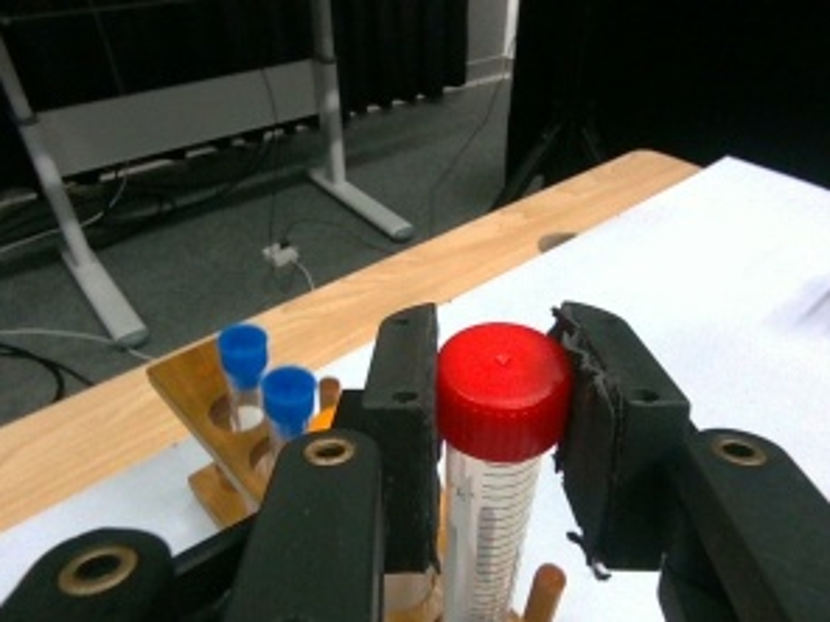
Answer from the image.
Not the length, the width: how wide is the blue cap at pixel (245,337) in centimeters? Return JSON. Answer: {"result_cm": 1.4}
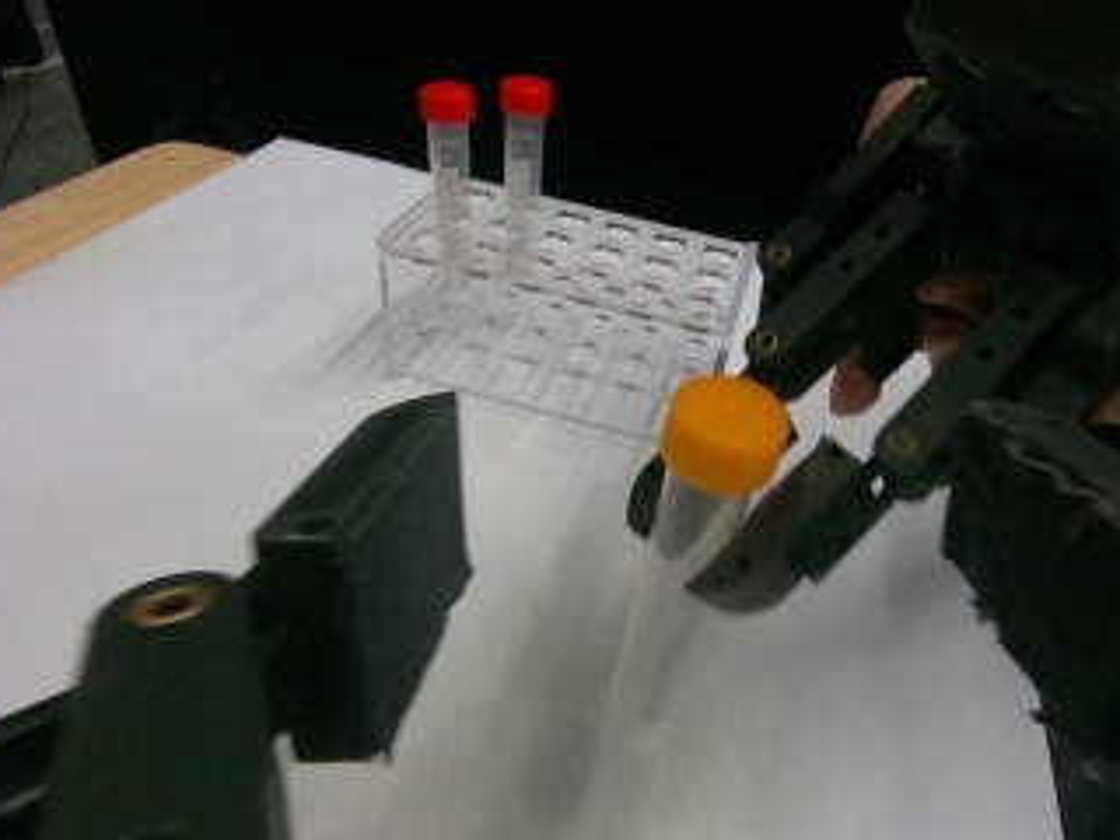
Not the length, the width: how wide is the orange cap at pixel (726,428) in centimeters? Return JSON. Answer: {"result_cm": 2.1}
